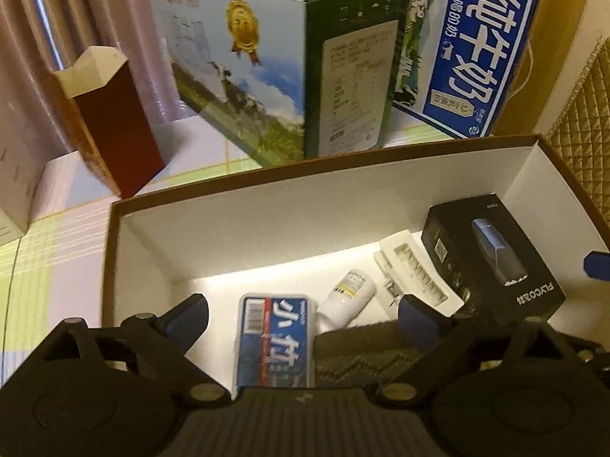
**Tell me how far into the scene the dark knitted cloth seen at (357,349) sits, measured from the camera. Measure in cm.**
Looks like 20.5 cm.

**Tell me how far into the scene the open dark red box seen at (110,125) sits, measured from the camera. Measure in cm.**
Looks like 23.4 cm.

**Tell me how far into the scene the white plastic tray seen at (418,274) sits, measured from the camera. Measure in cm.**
Looks like 23.3 cm.

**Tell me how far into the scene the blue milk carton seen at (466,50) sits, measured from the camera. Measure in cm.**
Looks like 27.7 cm.

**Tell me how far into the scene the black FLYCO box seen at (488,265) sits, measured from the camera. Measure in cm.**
Looks like 21.1 cm.

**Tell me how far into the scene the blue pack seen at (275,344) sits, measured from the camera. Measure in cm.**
Looks like 20.2 cm.

